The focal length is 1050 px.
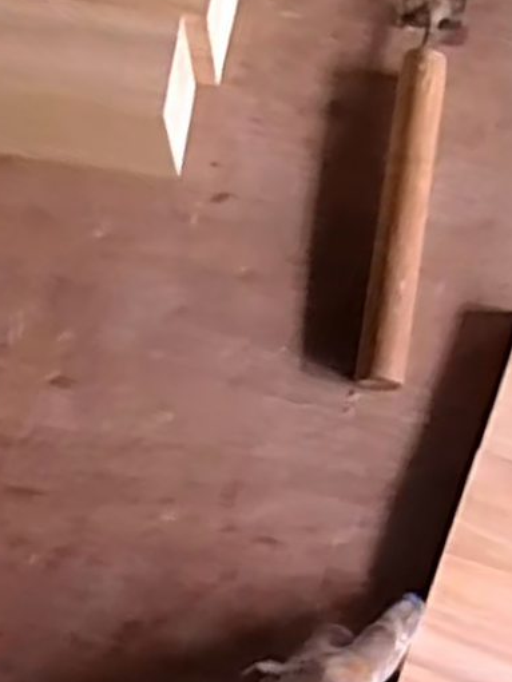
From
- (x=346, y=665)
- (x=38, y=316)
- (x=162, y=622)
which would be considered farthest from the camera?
(x=38, y=316)

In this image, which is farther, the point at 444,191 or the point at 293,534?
the point at 444,191

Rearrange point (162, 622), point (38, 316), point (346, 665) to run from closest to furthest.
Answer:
point (346, 665) → point (162, 622) → point (38, 316)

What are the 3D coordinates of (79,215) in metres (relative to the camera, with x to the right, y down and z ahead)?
(-0.114, -0.080, 0.706)

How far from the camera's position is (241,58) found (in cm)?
75.5

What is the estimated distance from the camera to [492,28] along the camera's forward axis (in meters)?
0.749

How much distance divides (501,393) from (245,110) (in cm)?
26.6

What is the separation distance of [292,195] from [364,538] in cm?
23.6

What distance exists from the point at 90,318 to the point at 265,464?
0.486ft

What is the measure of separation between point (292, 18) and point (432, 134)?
149 mm

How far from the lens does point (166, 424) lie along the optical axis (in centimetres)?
65.7

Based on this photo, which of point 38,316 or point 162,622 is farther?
point 38,316

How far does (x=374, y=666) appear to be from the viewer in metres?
0.535

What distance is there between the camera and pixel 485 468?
2.027 ft

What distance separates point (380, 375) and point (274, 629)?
0.167m

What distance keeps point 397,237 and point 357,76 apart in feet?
0.462

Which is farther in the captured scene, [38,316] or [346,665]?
[38,316]

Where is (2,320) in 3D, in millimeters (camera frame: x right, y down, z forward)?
(-162, -12, 690)

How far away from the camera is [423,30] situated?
73.4 centimetres

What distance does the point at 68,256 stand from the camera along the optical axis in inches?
27.38

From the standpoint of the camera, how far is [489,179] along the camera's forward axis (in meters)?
0.710

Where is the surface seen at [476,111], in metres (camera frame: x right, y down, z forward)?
(0.154, -0.159, 0.733)

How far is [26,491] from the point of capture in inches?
25.34
